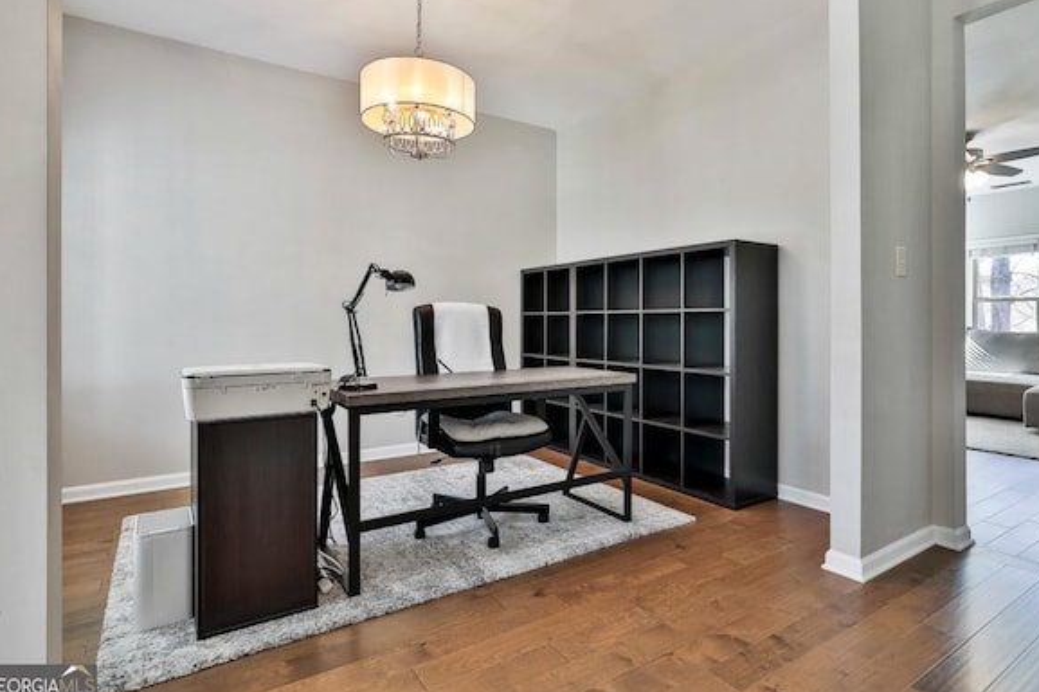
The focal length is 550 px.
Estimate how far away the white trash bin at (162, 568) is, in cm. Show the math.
Endpoints: (161, 510), (161, 628)
Physical size ≈ 37.2 cm
Size in pixels = 628 - 510 = 118 px
Distance from the camera = focal length × physical size / size in pixels = 550 × 37.2 / 118 = 173.4 cm
